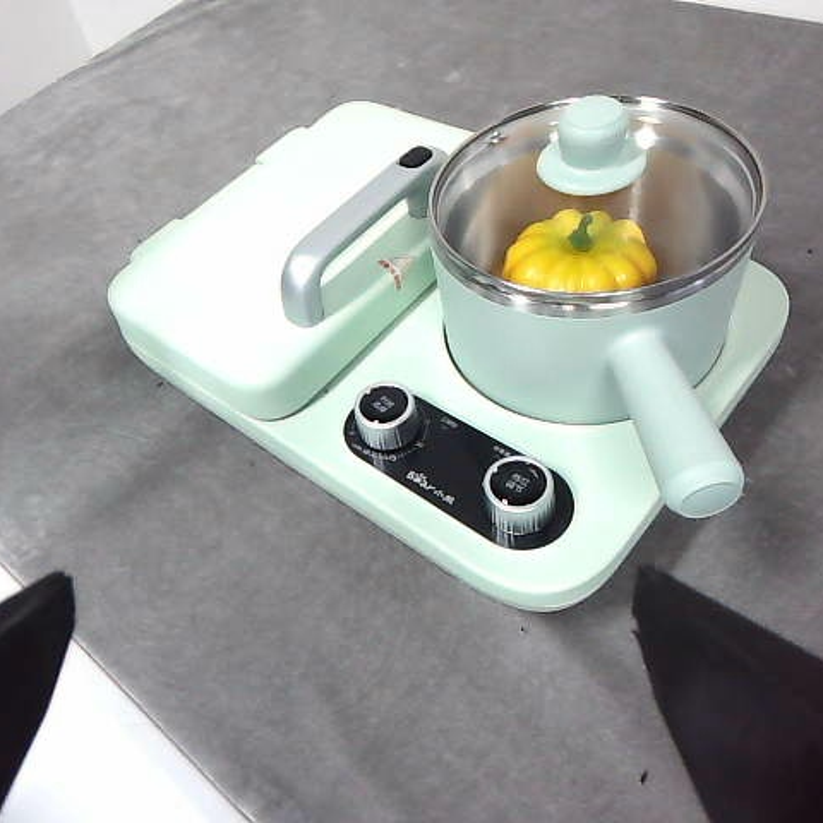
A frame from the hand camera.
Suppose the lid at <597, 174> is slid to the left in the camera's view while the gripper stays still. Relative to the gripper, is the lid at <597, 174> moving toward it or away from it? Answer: toward it
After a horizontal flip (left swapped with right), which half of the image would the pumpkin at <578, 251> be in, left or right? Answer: left
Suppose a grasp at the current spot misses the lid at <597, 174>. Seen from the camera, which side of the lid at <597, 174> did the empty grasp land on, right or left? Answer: left
